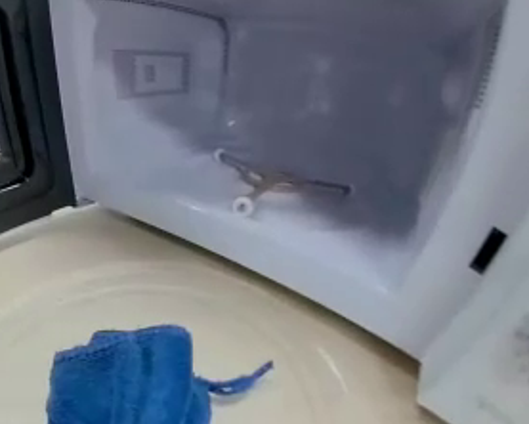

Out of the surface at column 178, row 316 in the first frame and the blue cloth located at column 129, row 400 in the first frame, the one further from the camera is the surface at column 178, row 316 in the first frame.
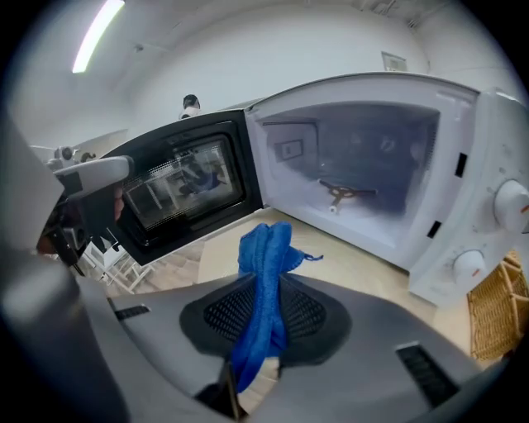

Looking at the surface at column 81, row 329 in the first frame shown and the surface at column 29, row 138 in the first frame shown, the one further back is the surface at column 29, row 138 in the first frame shown.
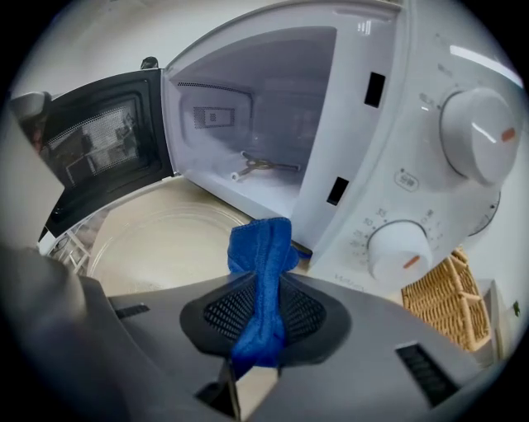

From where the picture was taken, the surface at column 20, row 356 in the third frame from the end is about 0.11m away.
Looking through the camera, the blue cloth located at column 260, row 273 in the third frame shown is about 0.11m away.
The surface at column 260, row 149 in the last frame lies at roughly 0.38m from the camera.
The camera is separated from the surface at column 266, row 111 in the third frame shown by 0.32m.
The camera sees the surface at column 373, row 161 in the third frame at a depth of 0.06m.
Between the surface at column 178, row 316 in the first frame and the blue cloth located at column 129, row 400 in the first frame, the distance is 0.10m.
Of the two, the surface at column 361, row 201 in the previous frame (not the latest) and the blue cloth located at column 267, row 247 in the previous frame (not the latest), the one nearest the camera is the blue cloth located at column 267, row 247 in the previous frame (not the latest).
